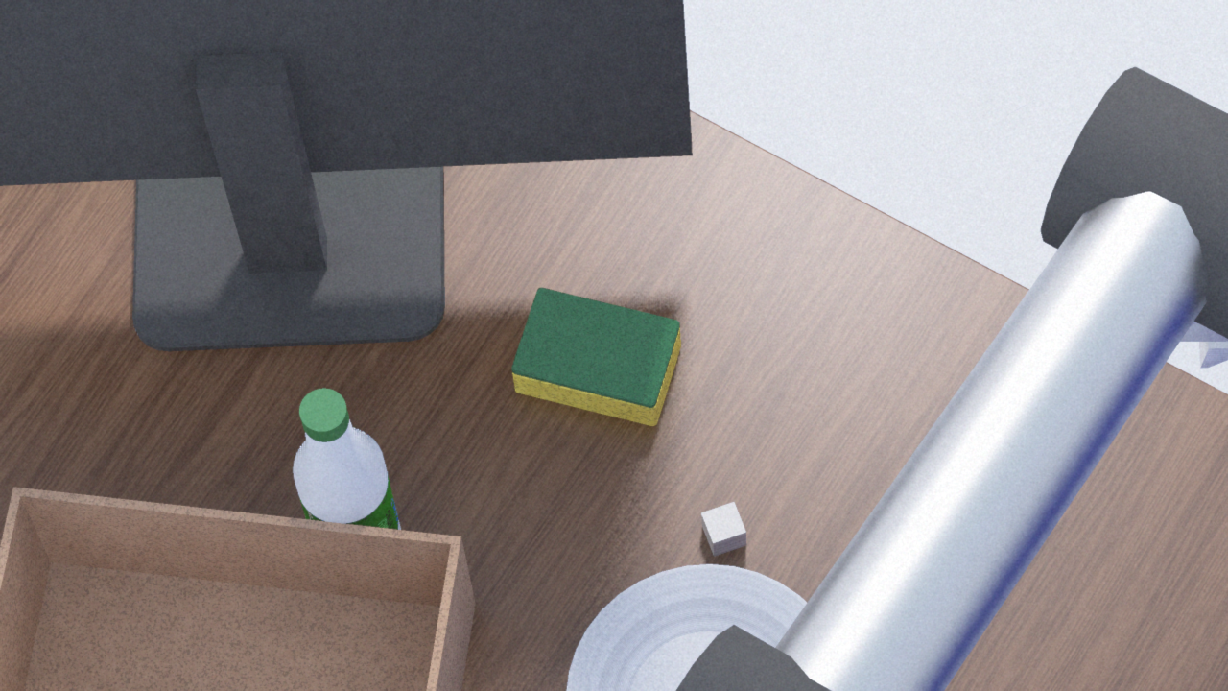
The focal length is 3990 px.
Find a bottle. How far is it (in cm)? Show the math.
Pixel: (341, 467)
Opposite edges: (293, 475), (382, 453)
Apparent span = sqrt((382 - 293)**2 + (475 - 453)**2) = 92 px
Actual span ~ 5.9 cm
Distance = focal length * actual span / apparent span = 3990 * 5.9 / 92 = 255.9 cm
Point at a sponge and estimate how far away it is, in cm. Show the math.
Pixel: (597, 356)
Opposite edges: (521, 337), (671, 375)
Apparent span = sqrt((671 - 521)**2 + (375 - 337)**2) = 155 px
Actual span ~ 10.7 cm
Distance = focal length * actual span / apparent span = 3990 * 10.7 / 155 = 275.4 cm
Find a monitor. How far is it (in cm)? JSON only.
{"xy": [319, 139], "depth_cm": 269.2}
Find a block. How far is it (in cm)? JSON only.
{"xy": [723, 529], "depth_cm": 270.1}
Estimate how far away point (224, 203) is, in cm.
283.8
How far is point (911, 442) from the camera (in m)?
2.747
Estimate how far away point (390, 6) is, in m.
2.532
